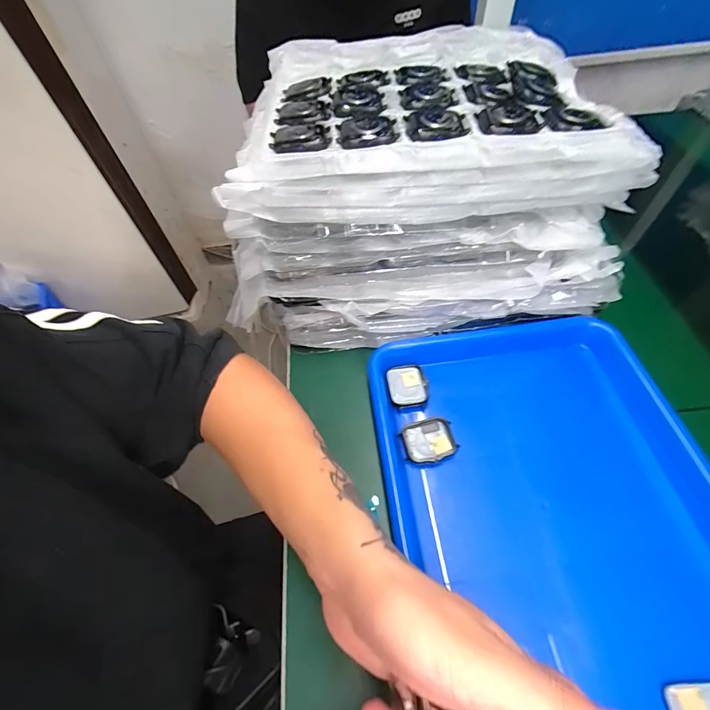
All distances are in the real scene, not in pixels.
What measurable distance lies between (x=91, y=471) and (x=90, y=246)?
1.160 metres

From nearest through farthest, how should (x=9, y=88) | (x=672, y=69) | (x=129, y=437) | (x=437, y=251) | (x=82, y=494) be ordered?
(x=82, y=494)
(x=129, y=437)
(x=437, y=251)
(x=9, y=88)
(x=672, y=69)

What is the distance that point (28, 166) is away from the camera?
936mm

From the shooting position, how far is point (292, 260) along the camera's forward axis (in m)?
0.346

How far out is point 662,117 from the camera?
626 millimetres

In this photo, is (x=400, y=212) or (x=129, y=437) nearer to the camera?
(x=129, y=437)

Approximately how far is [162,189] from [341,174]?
3.972ft

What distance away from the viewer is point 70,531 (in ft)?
0.751

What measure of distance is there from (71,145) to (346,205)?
3.445 feet

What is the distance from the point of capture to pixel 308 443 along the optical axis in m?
0.245

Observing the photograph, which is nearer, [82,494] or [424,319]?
[82,494]

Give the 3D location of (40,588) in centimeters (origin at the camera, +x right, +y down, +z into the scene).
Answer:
(-18.8, 14.0, 21.6)

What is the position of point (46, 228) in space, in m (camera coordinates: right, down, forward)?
(-0.894, -0.366, 1.048)

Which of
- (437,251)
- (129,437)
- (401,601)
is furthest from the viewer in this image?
(437,251)

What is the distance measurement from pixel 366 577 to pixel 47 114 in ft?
4.058

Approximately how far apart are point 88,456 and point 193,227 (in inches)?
54.15

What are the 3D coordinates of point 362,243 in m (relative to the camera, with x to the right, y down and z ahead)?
(0.007, -0.102, 0.330)

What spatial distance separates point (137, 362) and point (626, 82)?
1.438m

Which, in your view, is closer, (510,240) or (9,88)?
(510,240)

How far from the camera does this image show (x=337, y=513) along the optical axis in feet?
0.660

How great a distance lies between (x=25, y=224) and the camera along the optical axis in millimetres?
1030

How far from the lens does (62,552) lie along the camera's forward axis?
8.88 inches

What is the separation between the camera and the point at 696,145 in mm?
643
